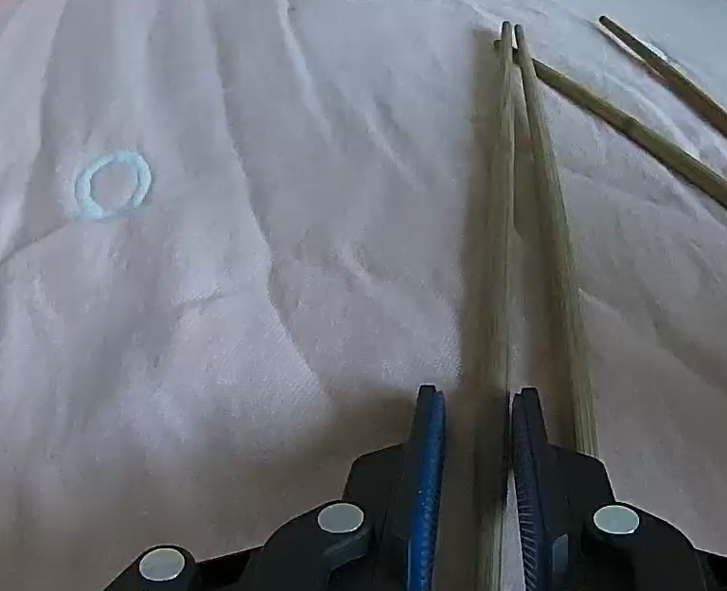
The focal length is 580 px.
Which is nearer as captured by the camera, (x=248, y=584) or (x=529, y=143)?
(x=248, y=584)

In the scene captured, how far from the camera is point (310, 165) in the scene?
0.172 meters

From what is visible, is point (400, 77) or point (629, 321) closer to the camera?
point (629, 321)

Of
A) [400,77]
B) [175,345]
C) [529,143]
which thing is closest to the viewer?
[175,345]

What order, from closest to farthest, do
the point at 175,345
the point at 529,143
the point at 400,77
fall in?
the point at 175,345 → the point at 529,143 → the point at 400,77

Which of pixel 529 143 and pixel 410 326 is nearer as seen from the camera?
pixel 410 326

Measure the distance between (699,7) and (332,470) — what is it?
0.314 meters

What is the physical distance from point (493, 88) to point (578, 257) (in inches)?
3.15

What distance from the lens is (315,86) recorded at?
0.644 feet

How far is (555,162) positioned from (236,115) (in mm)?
106

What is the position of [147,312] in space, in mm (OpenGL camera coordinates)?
(-55, -5, -142)

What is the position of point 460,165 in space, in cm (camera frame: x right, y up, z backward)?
(2.9, 4.0, -17.3)

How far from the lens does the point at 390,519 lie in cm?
7.9

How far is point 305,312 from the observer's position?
0.142 m

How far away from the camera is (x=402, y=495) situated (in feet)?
0.275

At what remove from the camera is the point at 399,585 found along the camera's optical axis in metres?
0.068

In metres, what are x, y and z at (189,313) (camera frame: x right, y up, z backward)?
(-0.044, -0.005, -0.141)

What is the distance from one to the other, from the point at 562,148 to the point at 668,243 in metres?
0.048

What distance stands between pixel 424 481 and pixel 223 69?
17.2 centimetres

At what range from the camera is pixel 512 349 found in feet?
0.447

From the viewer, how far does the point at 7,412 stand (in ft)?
0.407

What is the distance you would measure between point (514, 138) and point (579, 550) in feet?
0.465

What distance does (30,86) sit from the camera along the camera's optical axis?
0.201 m
